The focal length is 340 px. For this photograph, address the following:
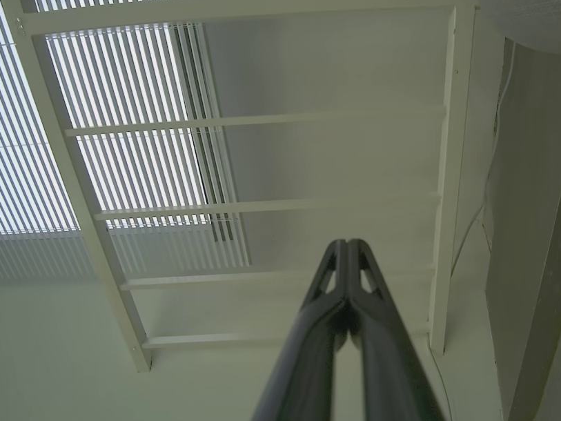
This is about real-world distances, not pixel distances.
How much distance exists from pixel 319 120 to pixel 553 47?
0.481m

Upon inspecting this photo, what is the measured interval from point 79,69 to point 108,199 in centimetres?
32.4

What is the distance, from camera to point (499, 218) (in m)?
0.817

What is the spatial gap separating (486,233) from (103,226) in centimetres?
109.4

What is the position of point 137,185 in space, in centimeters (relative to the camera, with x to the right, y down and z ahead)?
(-37.9, -6.6, 98.1)

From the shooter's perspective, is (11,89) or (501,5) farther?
(11,89)

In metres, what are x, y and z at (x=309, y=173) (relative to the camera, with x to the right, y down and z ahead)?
(0.094, -0.115, 1.047)

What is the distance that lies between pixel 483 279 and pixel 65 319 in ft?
4.443

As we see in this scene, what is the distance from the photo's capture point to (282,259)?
114.2 cm

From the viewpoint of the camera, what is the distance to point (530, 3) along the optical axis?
25.0 cm

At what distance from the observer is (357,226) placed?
106.0 cm

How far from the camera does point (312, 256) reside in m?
1.113

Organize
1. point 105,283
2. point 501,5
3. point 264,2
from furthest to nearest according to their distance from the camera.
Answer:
point 105,283 > point 264,2 > point 501,5

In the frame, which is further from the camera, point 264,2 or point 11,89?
point 11,89

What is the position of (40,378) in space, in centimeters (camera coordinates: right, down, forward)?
(-73.0, 51.5, 110.8)

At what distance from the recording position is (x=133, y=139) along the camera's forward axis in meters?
0.928

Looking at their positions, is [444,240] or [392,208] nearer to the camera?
[444,240]

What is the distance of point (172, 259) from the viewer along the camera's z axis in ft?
3.645

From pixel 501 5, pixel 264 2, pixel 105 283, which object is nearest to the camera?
pixel 501 5

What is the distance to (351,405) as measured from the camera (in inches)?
34.86

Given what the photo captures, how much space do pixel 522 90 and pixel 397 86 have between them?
32.9 centimetres

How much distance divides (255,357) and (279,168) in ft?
1.890

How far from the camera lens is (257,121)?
74.8 cm
